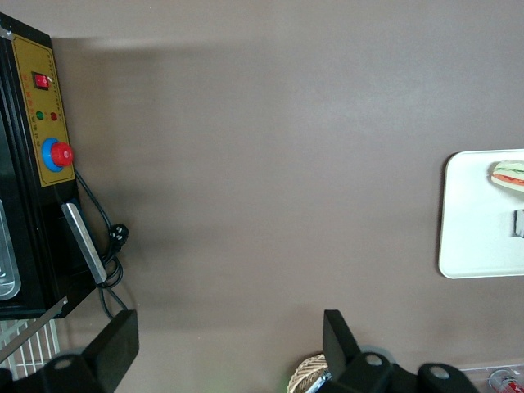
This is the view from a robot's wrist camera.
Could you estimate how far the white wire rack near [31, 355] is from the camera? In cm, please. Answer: About 63.3 centimeters
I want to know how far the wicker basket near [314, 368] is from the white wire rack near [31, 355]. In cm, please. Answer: About 57.0 centimeters
